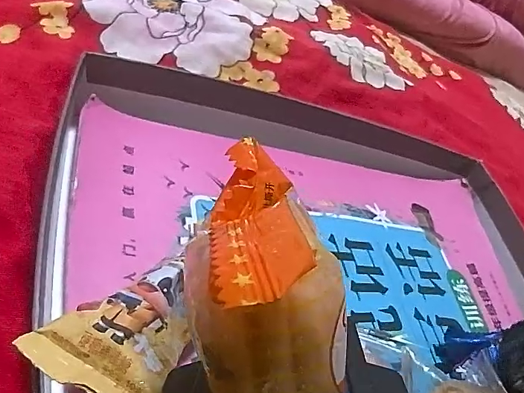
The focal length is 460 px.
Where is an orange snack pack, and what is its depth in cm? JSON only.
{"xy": [263, 286], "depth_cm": 7.3}
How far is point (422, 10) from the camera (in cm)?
66.9
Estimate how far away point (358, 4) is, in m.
0.631
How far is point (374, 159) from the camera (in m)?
0.314
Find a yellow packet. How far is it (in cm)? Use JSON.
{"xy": [122, 347], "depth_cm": 11.0}
